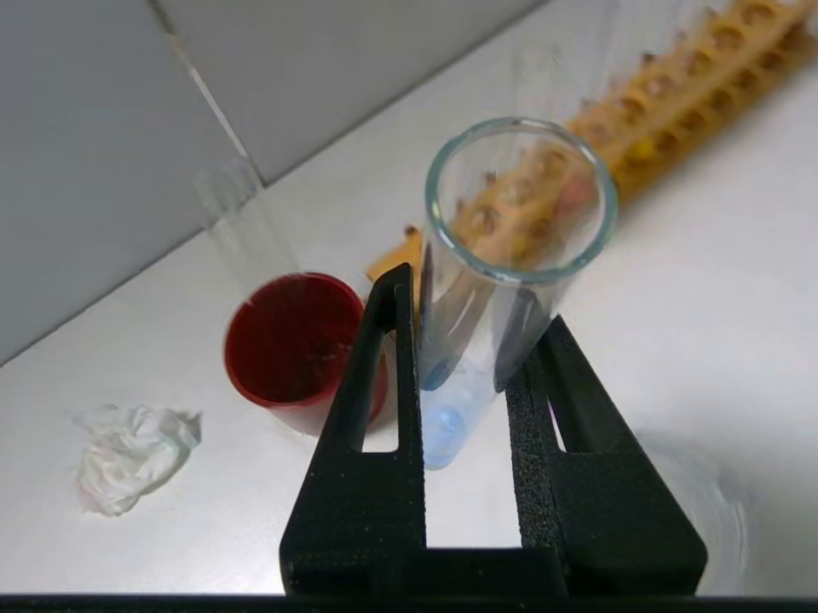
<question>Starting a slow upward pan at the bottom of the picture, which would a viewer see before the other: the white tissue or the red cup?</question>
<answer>the white tissue</answer>
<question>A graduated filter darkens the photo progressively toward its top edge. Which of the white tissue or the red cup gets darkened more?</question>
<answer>the red cup</answer>
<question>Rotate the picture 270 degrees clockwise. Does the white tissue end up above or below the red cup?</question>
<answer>below</answer>
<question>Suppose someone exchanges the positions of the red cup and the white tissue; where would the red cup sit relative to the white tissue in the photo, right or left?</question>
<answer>left</answer>
